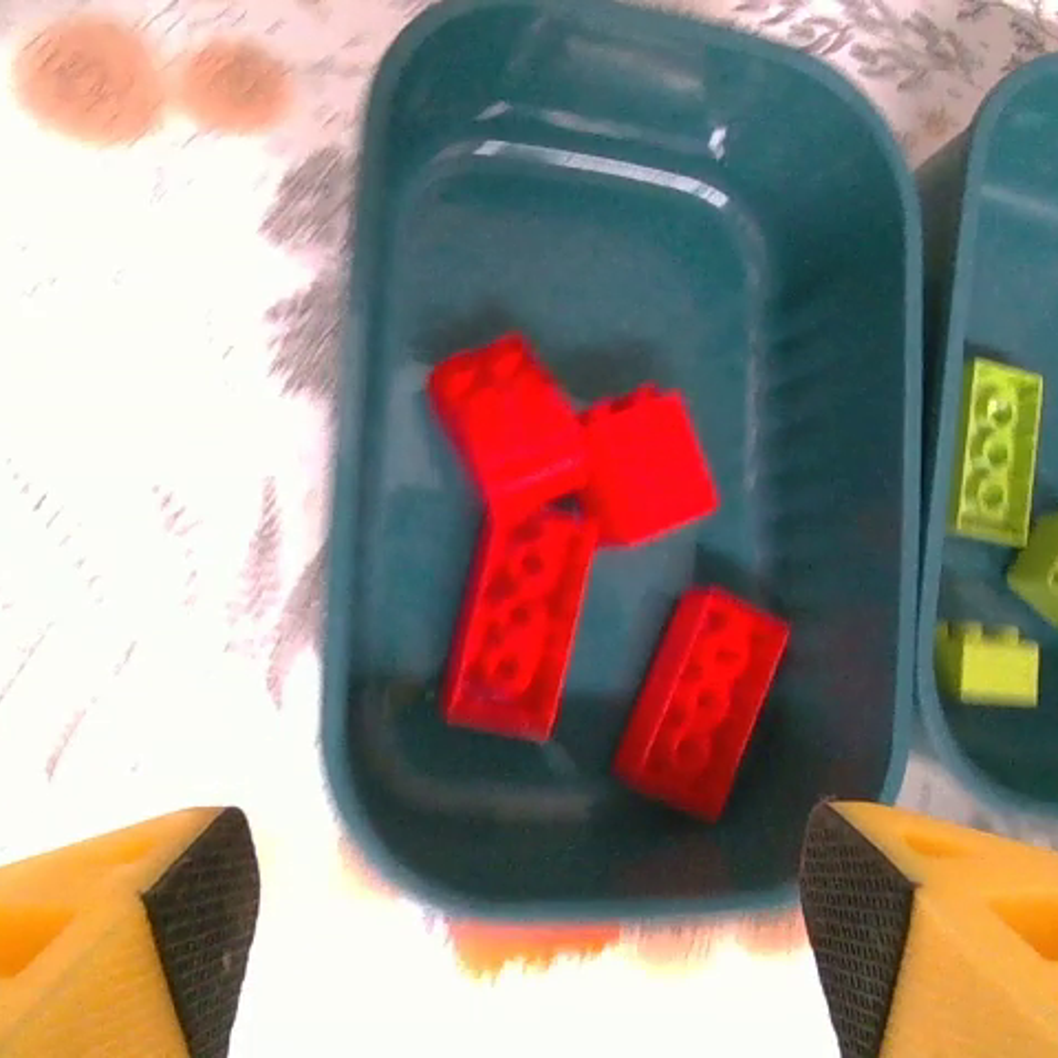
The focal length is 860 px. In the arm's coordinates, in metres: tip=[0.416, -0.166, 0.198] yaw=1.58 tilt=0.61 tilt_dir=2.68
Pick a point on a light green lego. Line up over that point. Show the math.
Light green lego: at (1001, 406)
Where the gripper would land: (354, 691)
Error right in the picture ≈ 0.237 m
Error up in the picture ≈ 0.095 m
Picture right, in the arm's axes = (cos(yaw), sin(yaw)) = (cos(1.58), sin(1.58)) = (-0.009, 1.000)
Picture up, in the arm's axes = (-sin(yaw), cos(yaw)) = (-1.000, -0.009)
Move = error right · picture right + error up · picture up = 0.237 · (-0.009, 1.000) + 0.095 · (-1.000, -0.009) = (-0.097, 0.236) m
Goal = tip + move = (0.416, -0.166) + (-0.097, 0.236) = (0.319, 0.070) m
Distance to move = √((-0.097)² + 0.236²) = 0.255 m
Lined up to begin with (within 0.02 m)? 0.255 ≥ 0.02, so no
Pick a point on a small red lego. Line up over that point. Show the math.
Small red lego: at (508, 417)
Where the gripper would land: (354, 691)
Error right in the picture ≈ 0.041 m
Error up in the picture ≈ 0.080 m
Picture right, in the arm's axes = (cos(yaw), sin(yaw)) = (cos(1.58), sin(1.58)) = (-0.009, 1.000)
Picture up, in the arm's axes = (-sin(yaw), cos(yaw)) = (-1.000, -0.009)
Move = error right · picture right + error up · picture up = 0.041 · (-0.009, 1.000) + 0.080 · (-1.000, -0.009) = (-0.080, 0.040) m
Goal = tip + move = (0.416, -0.166) + (-0.080, 0.040) = (0.336, -0.126) m
Distance to move = √((-0.080)² + 0.040²) = 0.089 m
Lined up to begin with (within 0.02 m)? 0.089 ≥ 0.02, so no
